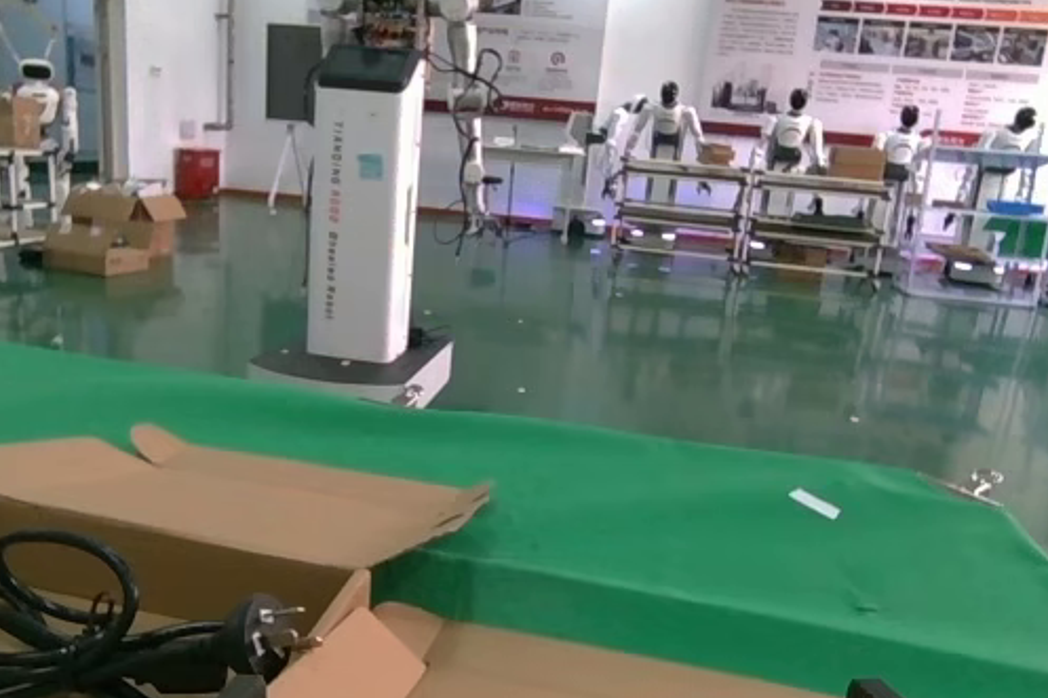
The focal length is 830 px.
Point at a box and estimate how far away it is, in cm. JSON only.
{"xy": [852, 161], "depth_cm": 580.0}
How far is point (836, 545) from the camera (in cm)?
60.5
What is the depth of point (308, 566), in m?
0.444
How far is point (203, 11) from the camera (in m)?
6.775
